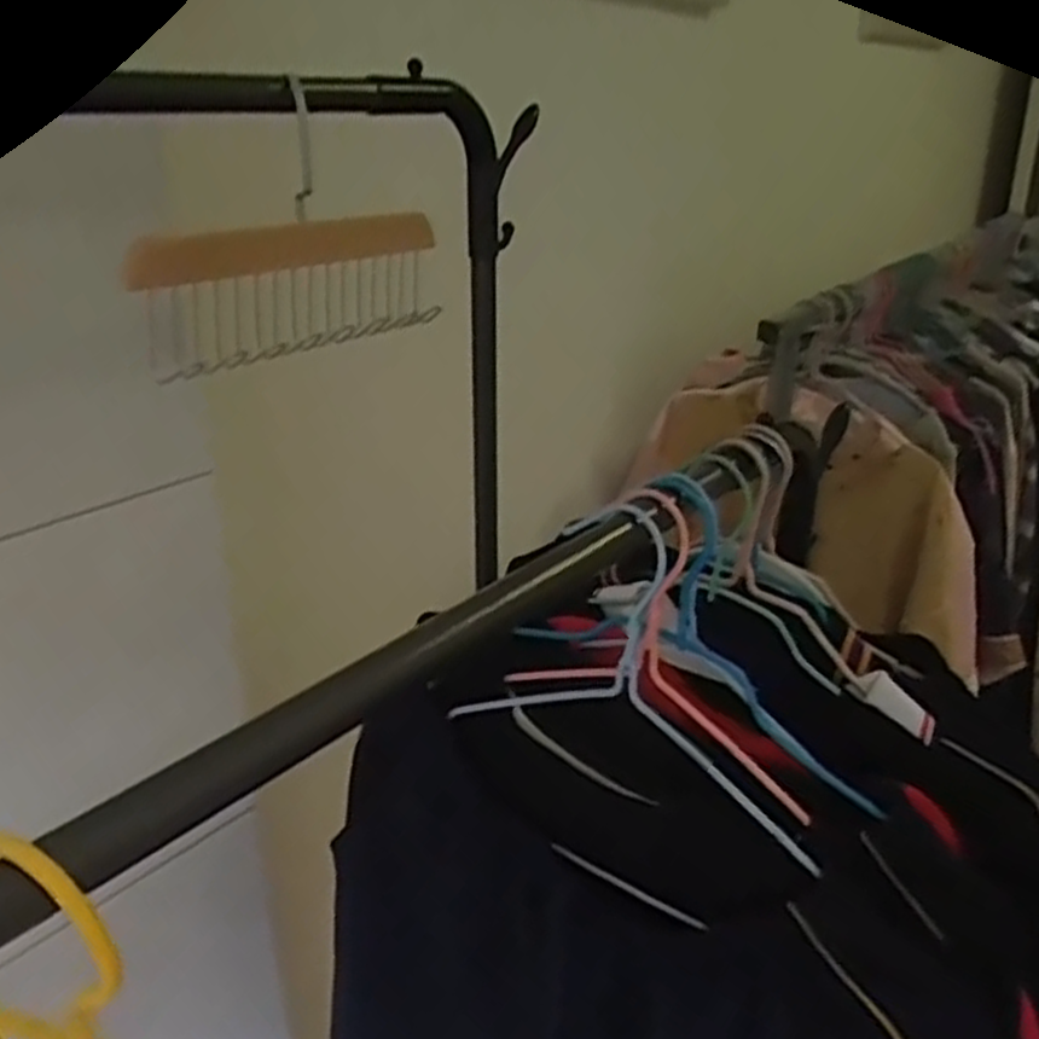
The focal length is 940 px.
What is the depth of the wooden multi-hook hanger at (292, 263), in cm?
62.6
